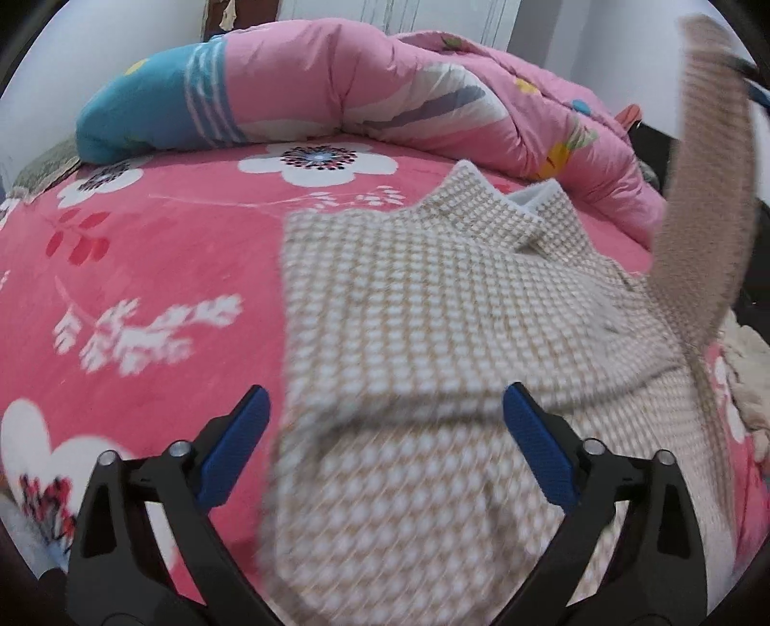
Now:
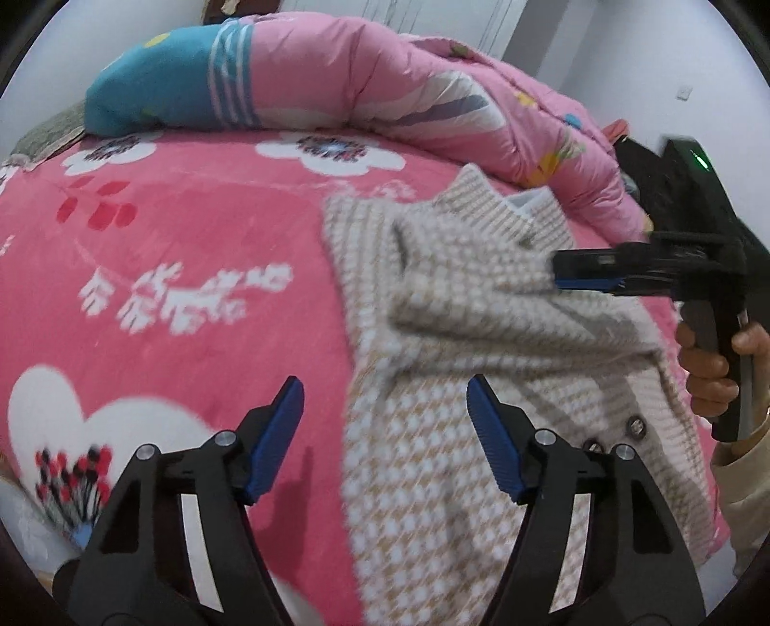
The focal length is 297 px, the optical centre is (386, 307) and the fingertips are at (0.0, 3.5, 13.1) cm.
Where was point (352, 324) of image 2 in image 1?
[288, 368]
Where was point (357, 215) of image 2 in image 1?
[316, 233]
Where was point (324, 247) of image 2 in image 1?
[277, 273]
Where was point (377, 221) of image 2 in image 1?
[338, 239]
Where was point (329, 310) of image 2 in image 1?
[273, 349]
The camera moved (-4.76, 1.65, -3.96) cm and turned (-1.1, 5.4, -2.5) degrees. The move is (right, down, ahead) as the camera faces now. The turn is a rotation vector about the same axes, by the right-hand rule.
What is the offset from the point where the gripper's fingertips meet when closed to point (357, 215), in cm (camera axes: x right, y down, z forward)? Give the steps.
In image 1: (316, 233)
Lens distortion: small
With the camera's turn undone = (316, 233) rotated by (1.1, -5.4, 2.5) degrees = (289, 221)
Parallax in x = 289 - 357 = -68 px
Pixels from centre = 289 - 386 = -97 px
Depth = (focal length * move right - pixels from centre * move ahead) / parallax = (297 * (-4.76) - (-97) * (-3.96)) / (-68) = (-1413.72 - 384.12) / (-68) = -1797.84 / (-68) = 26.4 cm
Right of the camera: about -2.6 cm
Down from the camera: about -8.5 cm
Offset = (right, down, depth) - fingertips = (-2.6, -8.5, 26.4) - (0.0, 3.5, 13.1) = (-2.6, -12.0, 13.3) cm
Is that point where the fingertips would close? no
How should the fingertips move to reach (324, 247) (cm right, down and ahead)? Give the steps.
In image 1: (277, 273)
Lens distortion: small
With the camera's turn undone = (277, 273) rotated by (1.1, -5.4, 2.5) degrees = (245, 260)
Parallax in x = 245 - 324 = -79 px
Pixels from centre = 245 - 386 = -141 px
Depth = (focal length * move right - pixels from centre * move ahead) / parallax = (297 * (-4.76) - (-141) * (-3.96)) / (-79) = (-1413.72 - 558.36) / (-79) = -1972.08 / (-79) = 25.0 cm
Right of the camera: about -5.4 cm
Down from the camera: about -5.2 cm
Offset = (right, down, depth) - fingertips = (-5.4, -5.2, 25.0) - (0.0, 3.5, 13.1) = (-5.4, -8.7, 11.9) cm
Is that point where the fingertips would close? no
